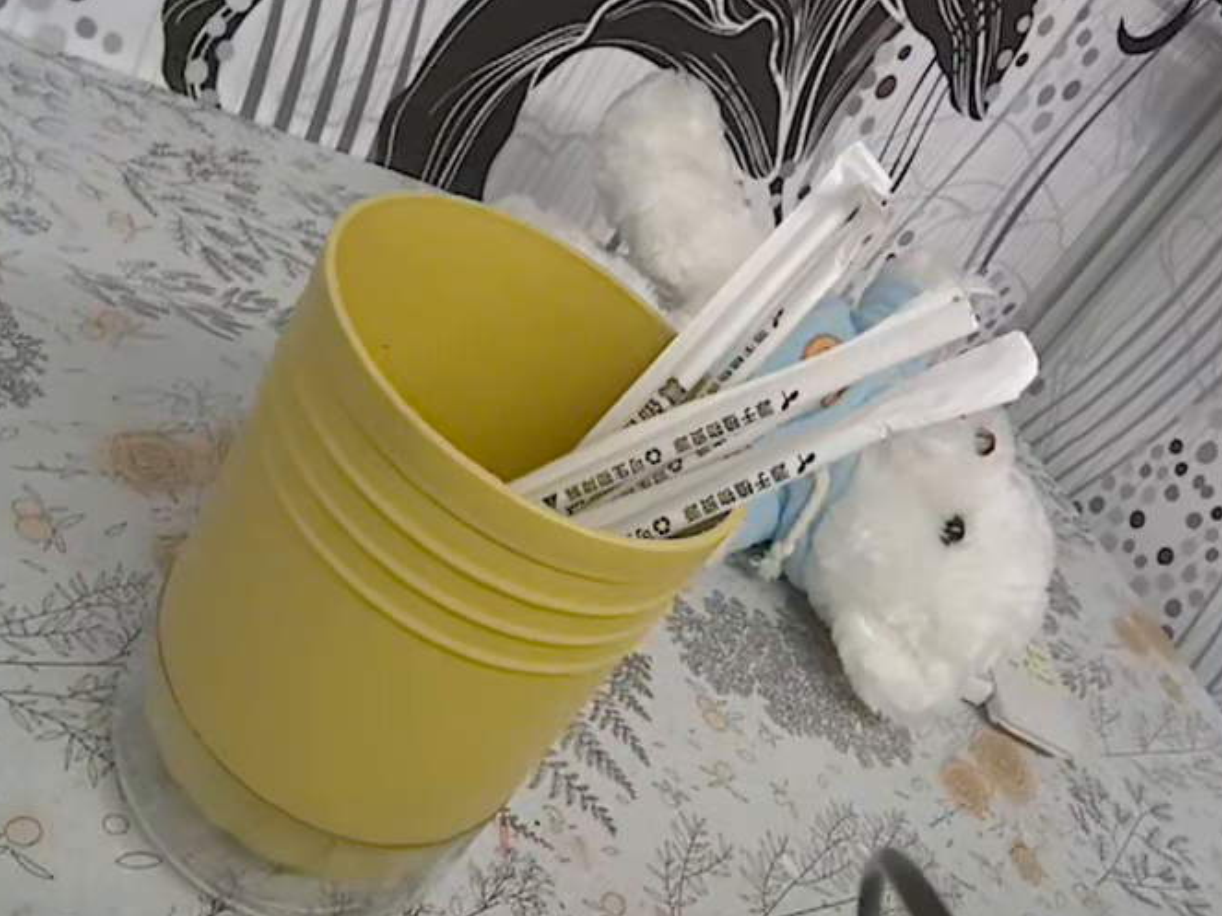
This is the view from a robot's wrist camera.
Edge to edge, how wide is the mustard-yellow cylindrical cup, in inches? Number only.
4
